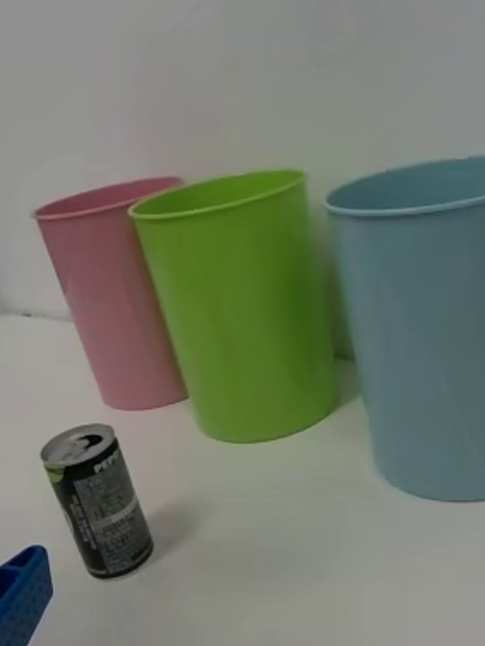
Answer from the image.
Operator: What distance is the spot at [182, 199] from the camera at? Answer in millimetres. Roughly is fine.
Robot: About 678 mm.
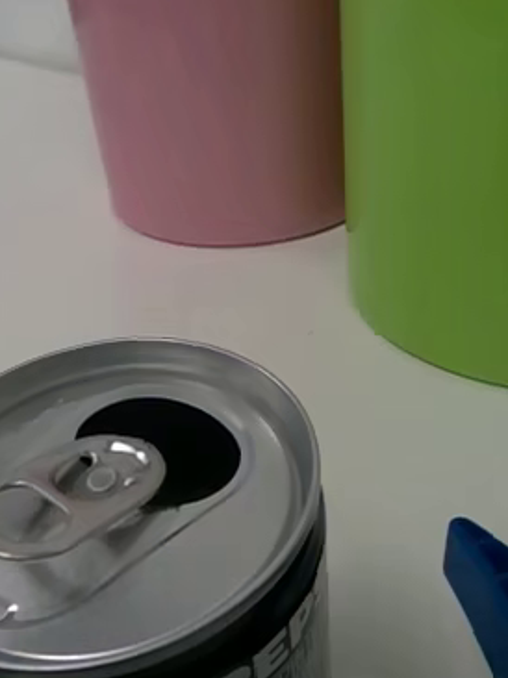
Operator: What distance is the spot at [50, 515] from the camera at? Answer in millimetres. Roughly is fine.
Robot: About 82 mm.
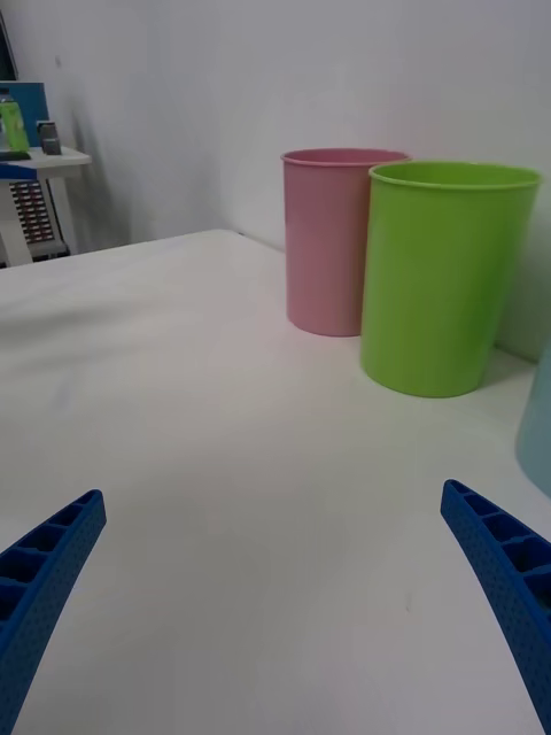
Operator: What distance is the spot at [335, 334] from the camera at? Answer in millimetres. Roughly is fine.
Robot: About 624 mm.
